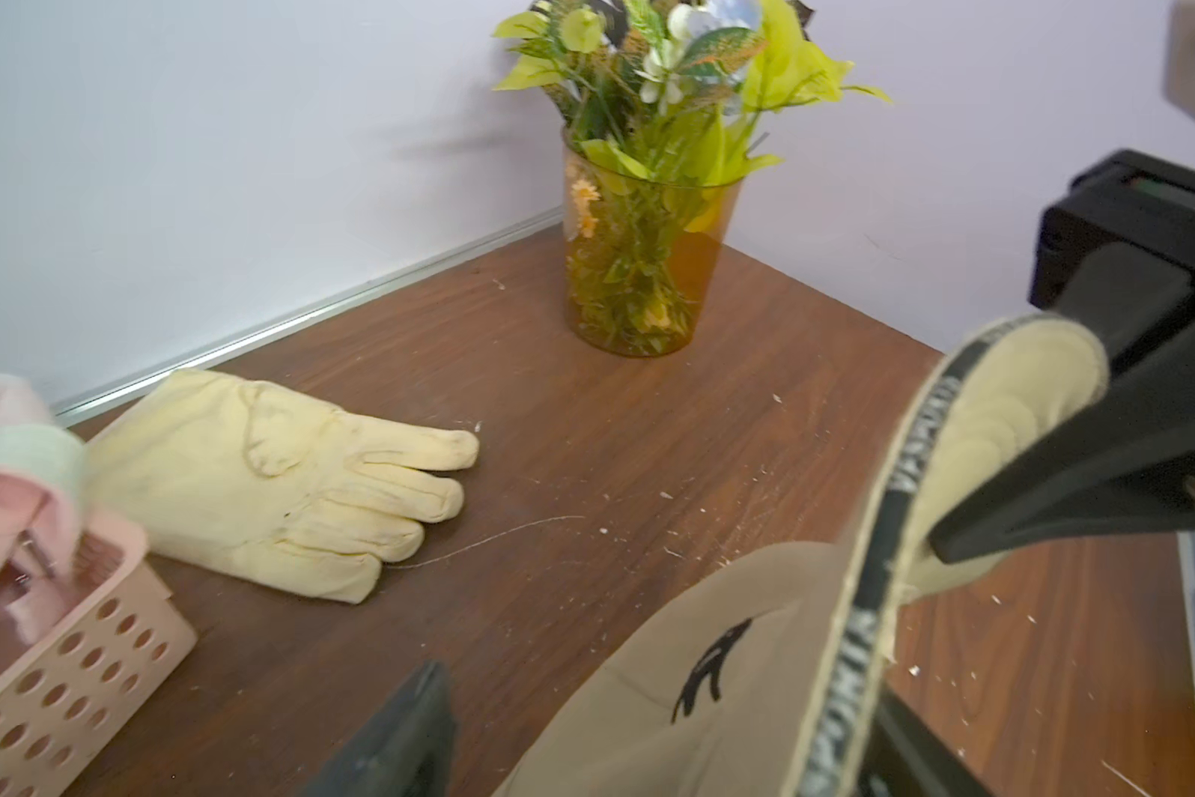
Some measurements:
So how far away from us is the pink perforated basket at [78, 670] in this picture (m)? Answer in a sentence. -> The z-distance from the camera to the pink perforated basket at [78, 670] is 0.211 m.
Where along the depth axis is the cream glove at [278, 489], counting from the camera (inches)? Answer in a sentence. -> In this image, the depth of the cream glove at [278, 489] is roughly 13.1 in.
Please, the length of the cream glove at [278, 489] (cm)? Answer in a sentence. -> The actual length of the cream glove at [278, 489] is close to 22.7 cm.
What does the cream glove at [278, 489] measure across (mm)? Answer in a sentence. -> The true width of the cream glove at [278, 489] is 133 mm.
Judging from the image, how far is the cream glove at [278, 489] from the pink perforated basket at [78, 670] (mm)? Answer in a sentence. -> Taking depth into account, the cream glove at [278, 489] and the pink perforated basket at [78, 670] are 131 mm apart.
